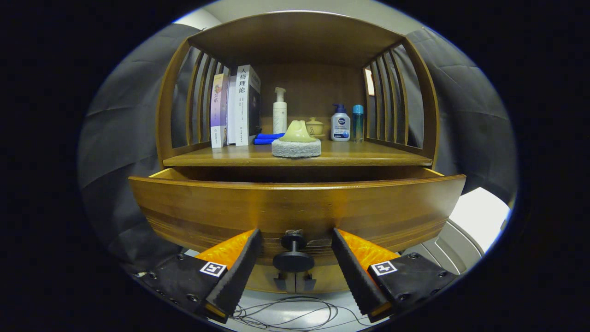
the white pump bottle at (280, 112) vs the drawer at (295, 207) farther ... The white pump bottle
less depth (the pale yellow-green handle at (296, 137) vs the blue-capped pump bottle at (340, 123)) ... The pale yellow-green handle
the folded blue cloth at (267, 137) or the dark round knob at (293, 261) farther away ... The folded blue cloth
